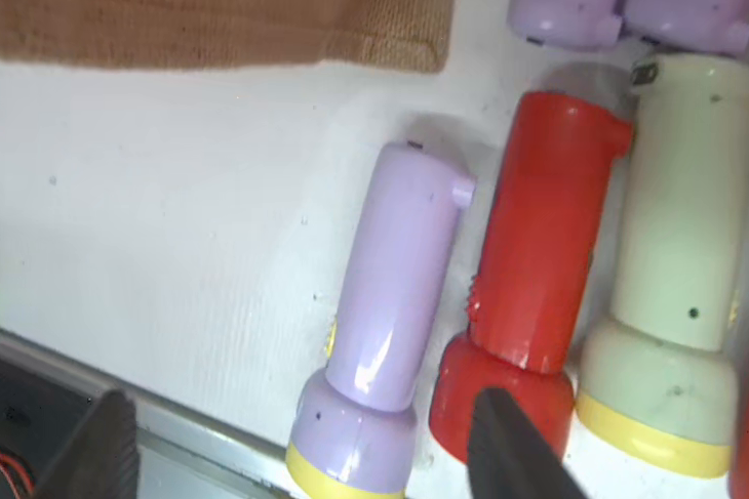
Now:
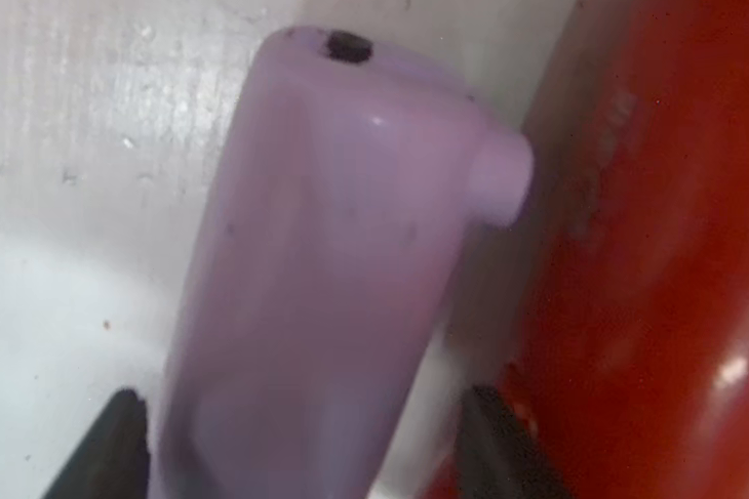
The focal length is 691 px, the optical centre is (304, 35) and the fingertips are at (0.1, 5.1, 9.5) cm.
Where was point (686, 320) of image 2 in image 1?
[515, 243]
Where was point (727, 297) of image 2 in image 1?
[528, 230]
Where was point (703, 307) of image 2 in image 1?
[520, 236]
